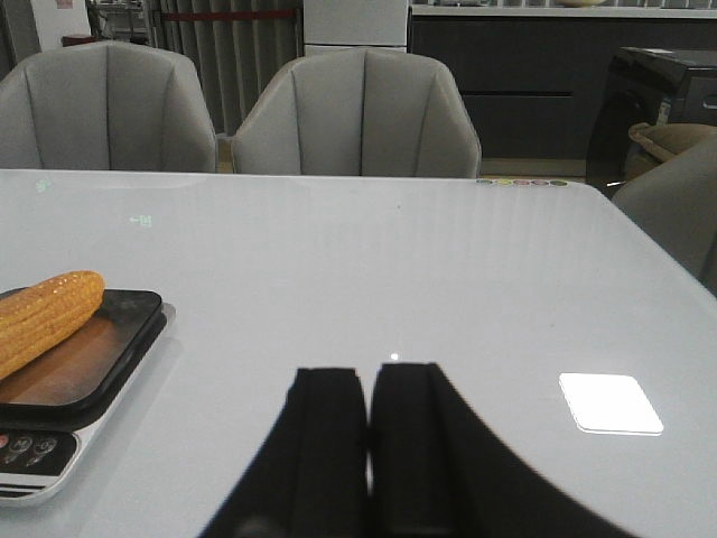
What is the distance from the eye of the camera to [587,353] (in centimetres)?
45.7

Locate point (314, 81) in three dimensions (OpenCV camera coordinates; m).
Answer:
(-0.083, -0.353, 1.118)

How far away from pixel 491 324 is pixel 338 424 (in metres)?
0.424

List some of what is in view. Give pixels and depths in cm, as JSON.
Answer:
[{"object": "scale", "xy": [34, 454], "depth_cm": 31.6}]

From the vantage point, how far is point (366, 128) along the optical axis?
1.143m

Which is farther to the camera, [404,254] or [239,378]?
[404,254]

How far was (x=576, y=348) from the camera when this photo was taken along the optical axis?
18.25 inches

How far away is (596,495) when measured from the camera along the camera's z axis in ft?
1.073

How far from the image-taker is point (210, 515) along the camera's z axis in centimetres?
31.1

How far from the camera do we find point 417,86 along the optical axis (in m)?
1.086

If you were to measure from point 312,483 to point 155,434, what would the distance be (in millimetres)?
328

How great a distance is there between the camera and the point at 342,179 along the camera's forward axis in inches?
34.53

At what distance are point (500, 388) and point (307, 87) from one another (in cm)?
85.2

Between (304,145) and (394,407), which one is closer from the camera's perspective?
(394,407)

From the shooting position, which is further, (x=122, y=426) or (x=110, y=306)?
(x=110, y=306)

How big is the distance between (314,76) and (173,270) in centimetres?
66.2

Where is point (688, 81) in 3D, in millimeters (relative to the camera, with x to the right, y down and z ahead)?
(981, -515, 1639)

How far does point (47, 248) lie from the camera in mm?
635
